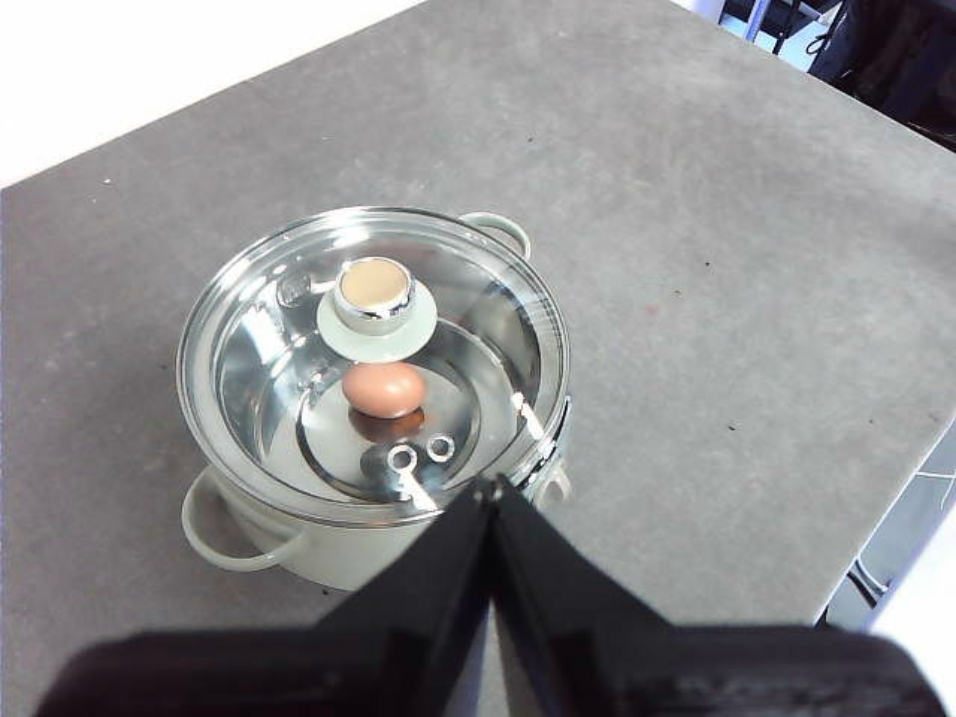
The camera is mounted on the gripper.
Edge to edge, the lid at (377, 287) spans 24.1 cm.
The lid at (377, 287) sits 38.3 cm from the camera.
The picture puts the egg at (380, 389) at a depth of 45.3 cm.
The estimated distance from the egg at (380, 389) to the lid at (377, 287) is 9.3 cm.
